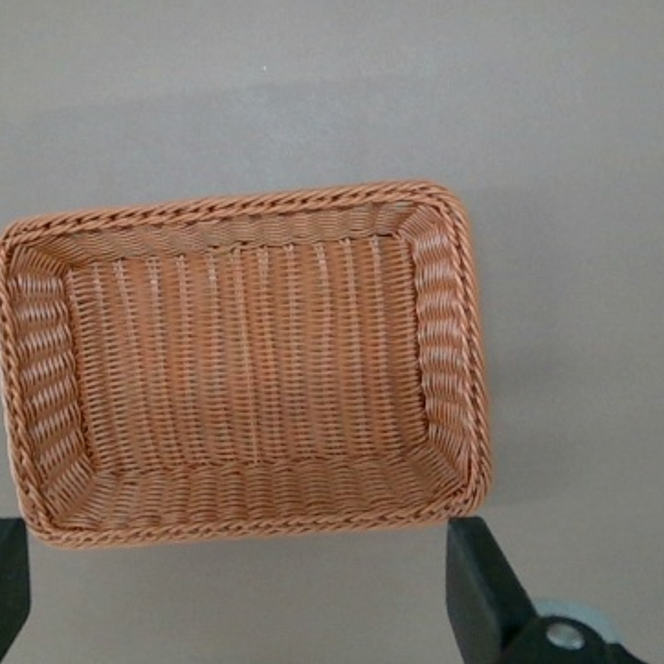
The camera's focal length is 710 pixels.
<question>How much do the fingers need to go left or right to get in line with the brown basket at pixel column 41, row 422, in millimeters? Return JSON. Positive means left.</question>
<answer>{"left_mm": 168}</answer>
